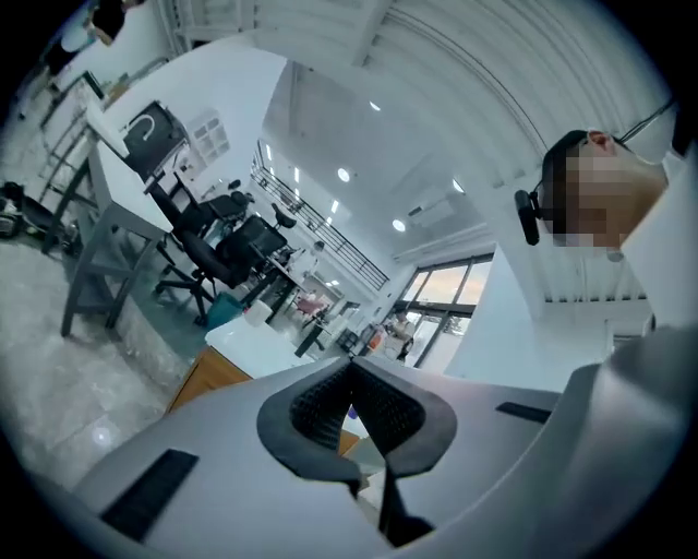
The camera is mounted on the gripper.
depth at the point at (488, 202)	133 cm
straight-line distance the point at (431, 161) to the cabinet at pixel (213, 377)	595 cm
the point at (431, 161) camera distance	397 cm
distance between the point at (408, 218) and the point at (407, 242)	136 cm
the point at (433, 323)/the cabinet at pixel (213, 377) closer to camera	the cabinet at pixel (213, 377)
